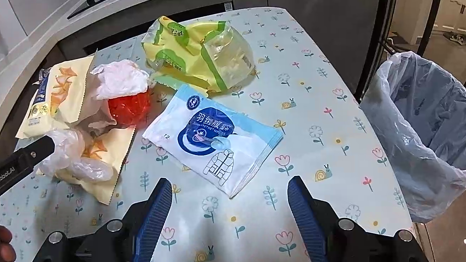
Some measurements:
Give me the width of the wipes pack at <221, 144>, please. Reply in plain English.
My estimate is 0.080 meters.

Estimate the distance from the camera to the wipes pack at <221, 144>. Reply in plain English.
Estimated at 0.220 meters.

